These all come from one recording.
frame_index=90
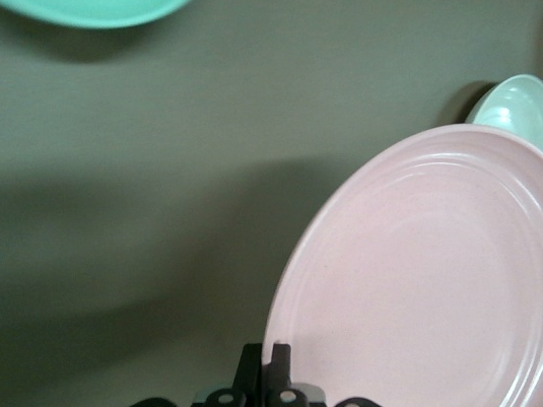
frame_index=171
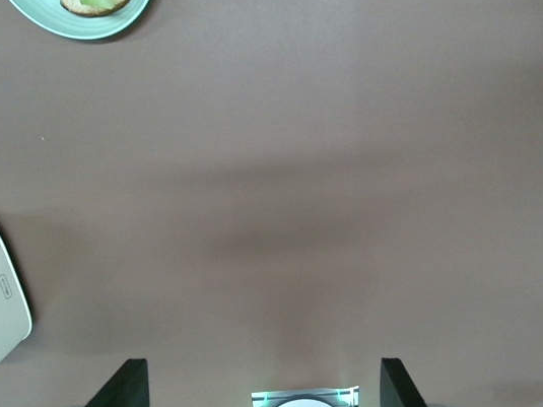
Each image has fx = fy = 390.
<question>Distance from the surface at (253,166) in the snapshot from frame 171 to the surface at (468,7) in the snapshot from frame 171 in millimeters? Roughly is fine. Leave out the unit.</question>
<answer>348</answer>
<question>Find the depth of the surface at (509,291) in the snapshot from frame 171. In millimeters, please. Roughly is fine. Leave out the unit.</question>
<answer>626</answer>
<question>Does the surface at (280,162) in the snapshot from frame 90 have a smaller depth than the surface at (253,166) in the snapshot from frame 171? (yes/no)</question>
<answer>yes</answer>
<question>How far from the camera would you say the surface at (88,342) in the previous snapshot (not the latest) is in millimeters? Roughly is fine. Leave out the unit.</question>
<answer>242</answer>
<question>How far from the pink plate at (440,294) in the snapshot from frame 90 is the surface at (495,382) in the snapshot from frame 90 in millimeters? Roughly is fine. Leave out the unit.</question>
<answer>65</answer>
